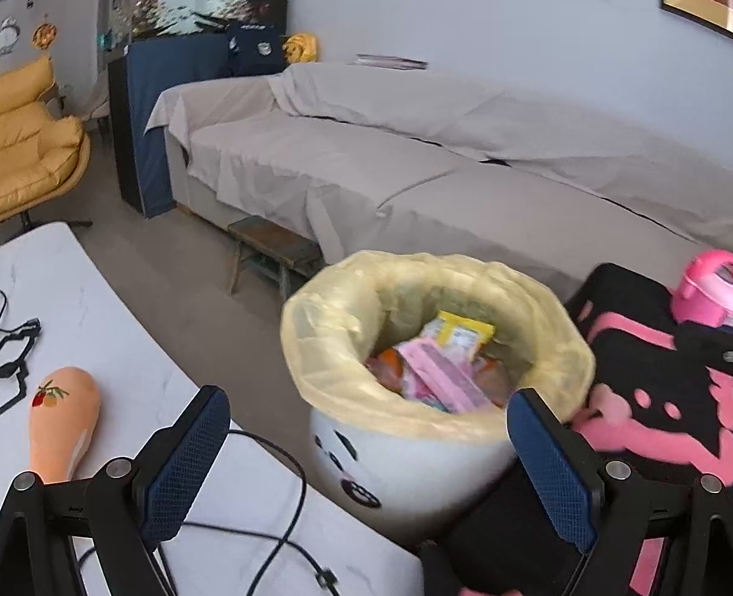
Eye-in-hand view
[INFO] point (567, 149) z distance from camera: 104.2 centimeters
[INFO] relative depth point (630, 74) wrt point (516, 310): 56.8 centimeters
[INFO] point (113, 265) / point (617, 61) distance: 215.9 centimeters
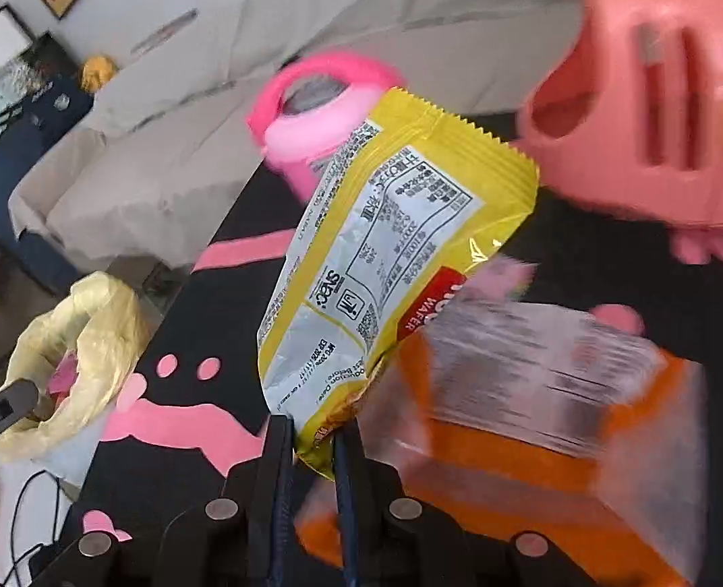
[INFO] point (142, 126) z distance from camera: 147.7 centimeters
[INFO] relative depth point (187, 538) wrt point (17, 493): -36.5 centimeters
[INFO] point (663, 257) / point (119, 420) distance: 40.1 centimeters
